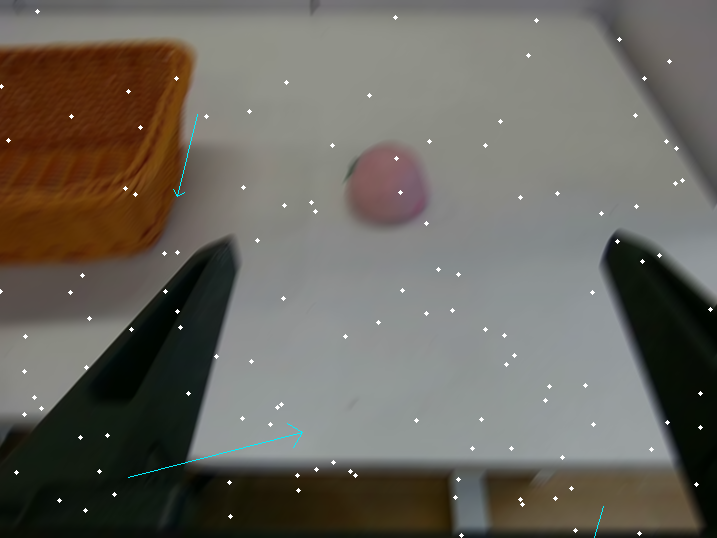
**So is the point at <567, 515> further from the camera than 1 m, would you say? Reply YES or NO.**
NO.

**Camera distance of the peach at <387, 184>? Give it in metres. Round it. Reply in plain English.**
Looks like 0.39 m.

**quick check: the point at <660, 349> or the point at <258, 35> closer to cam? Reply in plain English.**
That's the point at <660, 349>.

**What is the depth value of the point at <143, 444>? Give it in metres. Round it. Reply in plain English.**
The point at <143, 444> sits about 0.07 m away.

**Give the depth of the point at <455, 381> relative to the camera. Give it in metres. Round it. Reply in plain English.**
The depth is 0.32 m.

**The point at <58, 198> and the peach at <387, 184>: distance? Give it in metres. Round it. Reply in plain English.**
Roughly 0.23 m in a straight line.

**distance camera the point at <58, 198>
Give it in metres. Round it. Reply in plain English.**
It's 0.32 m away.

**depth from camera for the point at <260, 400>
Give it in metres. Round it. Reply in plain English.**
0.31 m.

